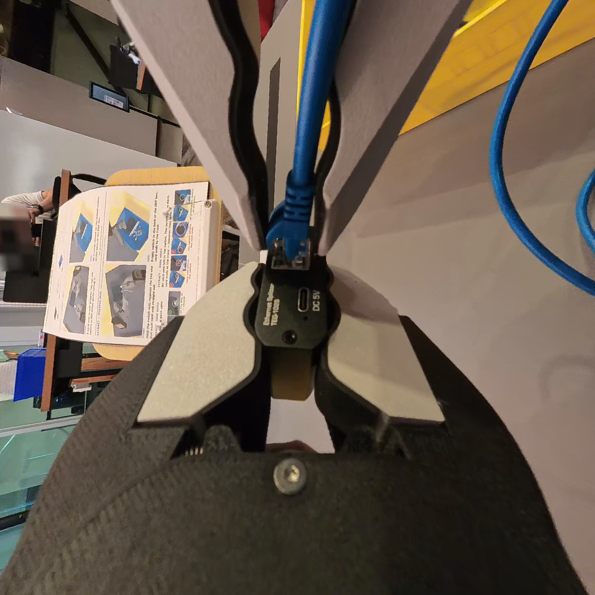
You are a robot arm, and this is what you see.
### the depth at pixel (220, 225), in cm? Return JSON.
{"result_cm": 45.6}

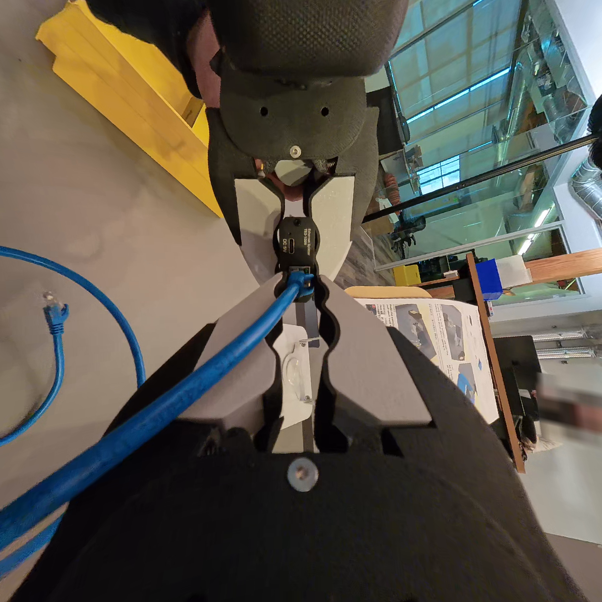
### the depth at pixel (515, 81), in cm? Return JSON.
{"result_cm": 448.6}

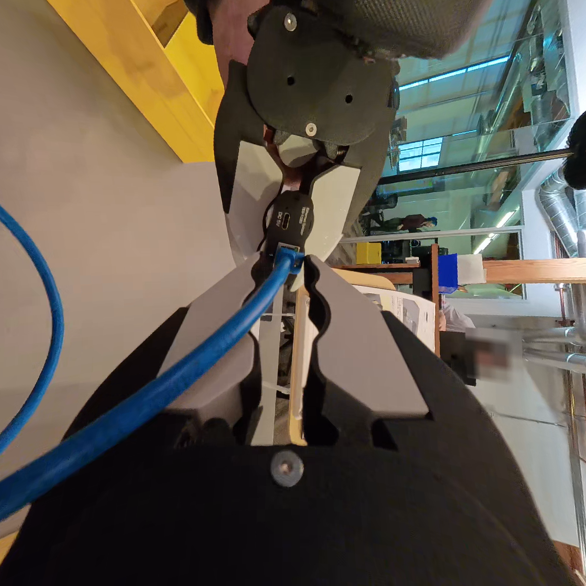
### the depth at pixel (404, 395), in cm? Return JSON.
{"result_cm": 6.9}

